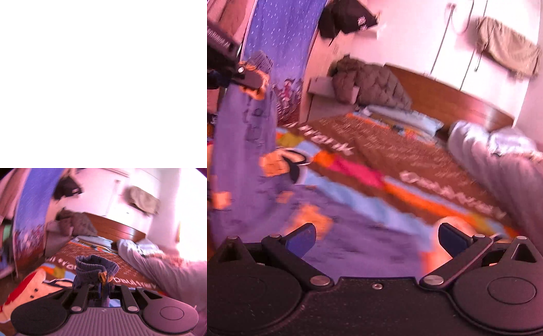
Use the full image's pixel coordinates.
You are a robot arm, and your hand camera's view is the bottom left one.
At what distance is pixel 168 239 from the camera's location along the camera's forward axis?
142.9cm

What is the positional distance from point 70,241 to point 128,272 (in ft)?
2.799

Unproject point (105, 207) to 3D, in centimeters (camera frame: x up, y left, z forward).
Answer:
(104.5, -1.2, 180.3)

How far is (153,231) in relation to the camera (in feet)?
6.174

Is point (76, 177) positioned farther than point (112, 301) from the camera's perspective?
Yes

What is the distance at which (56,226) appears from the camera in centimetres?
121.3

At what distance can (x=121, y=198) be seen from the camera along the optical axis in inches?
70.03

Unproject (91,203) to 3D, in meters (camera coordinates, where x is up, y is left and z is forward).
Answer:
(1.112, 0.263, 1.737)

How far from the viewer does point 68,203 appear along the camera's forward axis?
1655 mm

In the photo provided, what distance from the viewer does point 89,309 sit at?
0.060 metres

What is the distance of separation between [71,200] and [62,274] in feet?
5.957

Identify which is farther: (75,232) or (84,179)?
(84,179)

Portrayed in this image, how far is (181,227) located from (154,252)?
663 millimetres

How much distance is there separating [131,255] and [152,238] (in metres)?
1.100

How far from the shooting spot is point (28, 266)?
2.566ft

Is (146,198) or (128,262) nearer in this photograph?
(128,262)

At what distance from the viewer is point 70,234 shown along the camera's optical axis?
1.284 m
